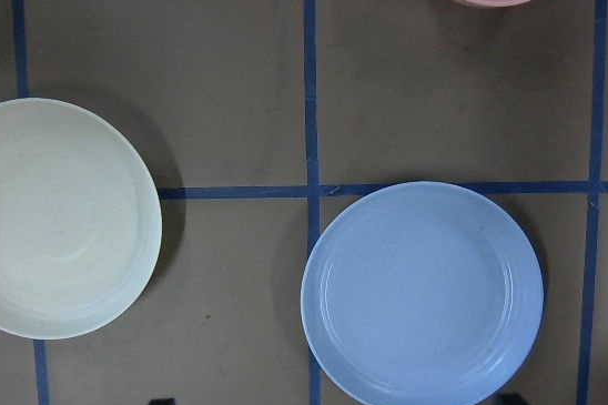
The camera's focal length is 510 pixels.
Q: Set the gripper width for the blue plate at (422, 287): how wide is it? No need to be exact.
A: Looks like 8 inches.
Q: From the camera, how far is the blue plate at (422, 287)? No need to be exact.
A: The depth is 18 inches.
